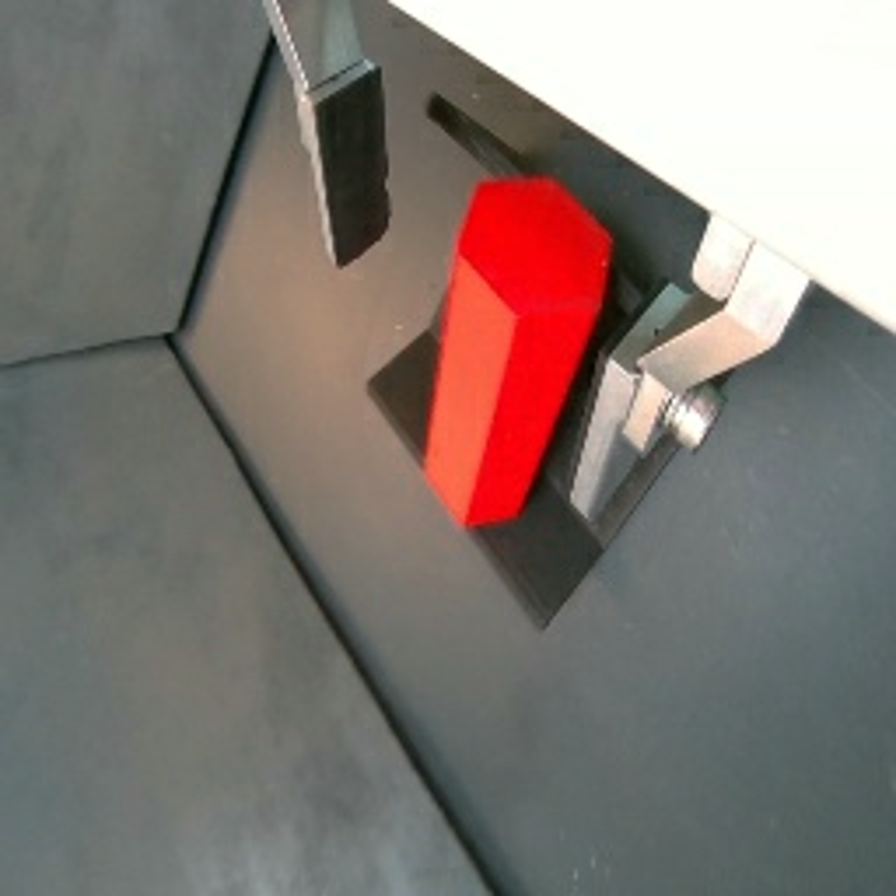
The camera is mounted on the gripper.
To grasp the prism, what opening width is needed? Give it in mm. About 45mm across.
